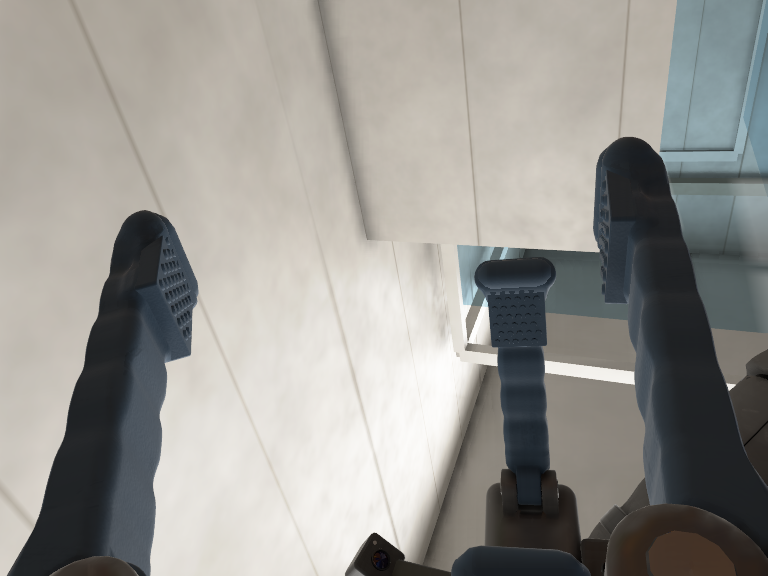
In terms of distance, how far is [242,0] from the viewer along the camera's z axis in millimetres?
640

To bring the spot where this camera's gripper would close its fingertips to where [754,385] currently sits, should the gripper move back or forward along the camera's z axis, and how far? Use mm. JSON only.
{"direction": "forward", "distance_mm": 162}

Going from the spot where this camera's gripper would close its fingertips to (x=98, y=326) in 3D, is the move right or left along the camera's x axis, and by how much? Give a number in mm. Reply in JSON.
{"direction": "left", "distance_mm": 66}

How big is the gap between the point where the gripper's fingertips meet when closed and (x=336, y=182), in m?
0.724

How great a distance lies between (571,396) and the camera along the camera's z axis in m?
1.873

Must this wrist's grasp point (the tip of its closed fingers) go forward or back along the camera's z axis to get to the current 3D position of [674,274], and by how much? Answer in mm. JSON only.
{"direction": "back", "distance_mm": 62}

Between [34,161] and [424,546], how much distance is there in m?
1.365

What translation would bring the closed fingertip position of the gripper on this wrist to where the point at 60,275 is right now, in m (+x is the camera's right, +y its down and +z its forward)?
(-0.261, 0.011, 0.284)

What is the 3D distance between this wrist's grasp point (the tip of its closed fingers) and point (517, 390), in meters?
0.141

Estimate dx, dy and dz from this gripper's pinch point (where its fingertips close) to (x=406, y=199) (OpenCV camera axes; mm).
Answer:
(37, -123, 749)

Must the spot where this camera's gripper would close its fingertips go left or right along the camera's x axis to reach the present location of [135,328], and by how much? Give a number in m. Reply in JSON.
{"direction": "left", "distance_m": 0.057}

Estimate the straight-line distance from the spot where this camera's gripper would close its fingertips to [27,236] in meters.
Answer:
0.373

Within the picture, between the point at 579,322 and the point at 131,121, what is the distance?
193.5 centimetres

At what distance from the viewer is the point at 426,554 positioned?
1510 millimetres

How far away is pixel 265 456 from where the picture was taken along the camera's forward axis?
0.759 meters

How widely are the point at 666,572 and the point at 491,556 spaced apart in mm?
92

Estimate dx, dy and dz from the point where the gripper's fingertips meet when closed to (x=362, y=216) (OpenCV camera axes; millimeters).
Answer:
(-37, -102, 801)

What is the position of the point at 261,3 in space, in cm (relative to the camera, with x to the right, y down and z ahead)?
(-14.5, -33.6, 67.3)

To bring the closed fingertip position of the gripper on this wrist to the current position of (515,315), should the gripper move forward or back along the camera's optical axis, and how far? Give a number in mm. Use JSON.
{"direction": "forward", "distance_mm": 84}

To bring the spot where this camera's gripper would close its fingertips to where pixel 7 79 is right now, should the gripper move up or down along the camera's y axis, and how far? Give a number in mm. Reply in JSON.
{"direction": "up", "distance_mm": 129}
